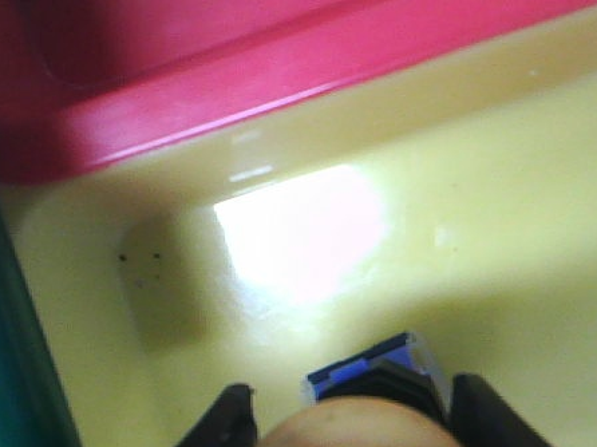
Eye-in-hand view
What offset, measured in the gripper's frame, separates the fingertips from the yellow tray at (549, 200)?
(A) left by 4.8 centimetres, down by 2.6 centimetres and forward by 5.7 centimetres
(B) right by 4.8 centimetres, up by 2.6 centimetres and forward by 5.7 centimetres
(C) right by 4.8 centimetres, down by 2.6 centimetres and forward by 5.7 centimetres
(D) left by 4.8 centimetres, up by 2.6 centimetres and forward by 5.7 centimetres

B

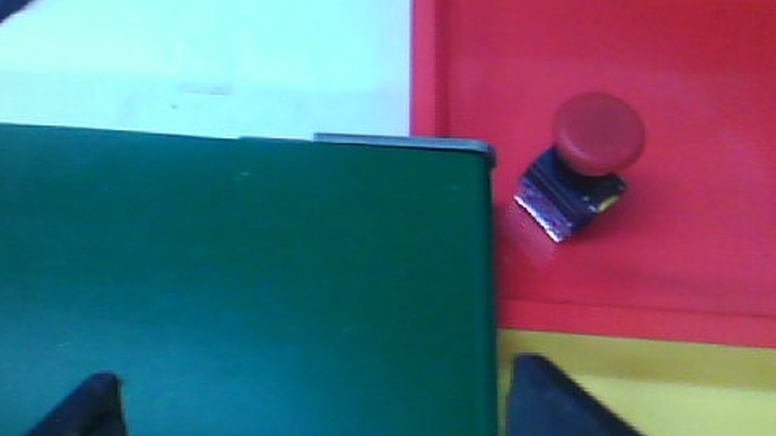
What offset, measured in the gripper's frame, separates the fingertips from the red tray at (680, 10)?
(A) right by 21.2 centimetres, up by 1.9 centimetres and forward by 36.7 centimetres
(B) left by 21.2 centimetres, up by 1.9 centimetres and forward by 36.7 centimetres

A

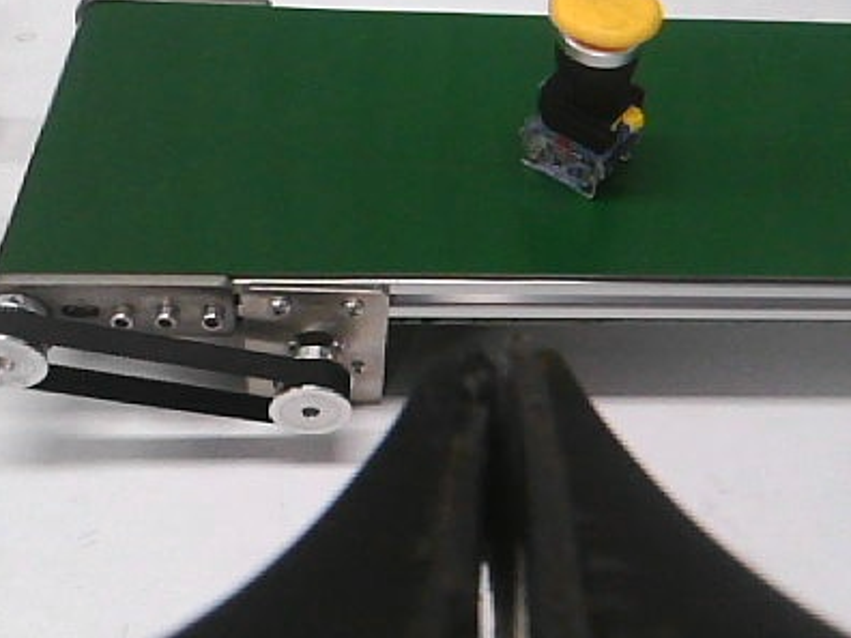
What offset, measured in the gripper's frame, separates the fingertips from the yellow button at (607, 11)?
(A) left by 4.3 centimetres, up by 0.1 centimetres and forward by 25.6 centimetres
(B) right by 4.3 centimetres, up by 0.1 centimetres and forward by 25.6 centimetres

B

